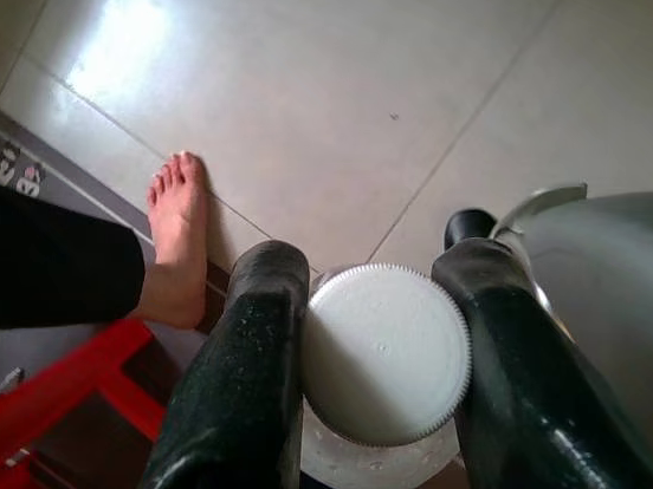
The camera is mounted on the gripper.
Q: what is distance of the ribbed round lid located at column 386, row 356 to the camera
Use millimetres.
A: 72 millimetres
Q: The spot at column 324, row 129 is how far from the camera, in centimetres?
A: 62.1 centimetres
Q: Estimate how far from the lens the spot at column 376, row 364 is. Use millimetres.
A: 72 millimetres
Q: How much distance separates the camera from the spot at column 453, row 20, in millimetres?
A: 558 millimetres
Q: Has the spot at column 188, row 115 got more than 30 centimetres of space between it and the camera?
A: Yes
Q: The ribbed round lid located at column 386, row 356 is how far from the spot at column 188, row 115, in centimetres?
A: 65.2 centimetres
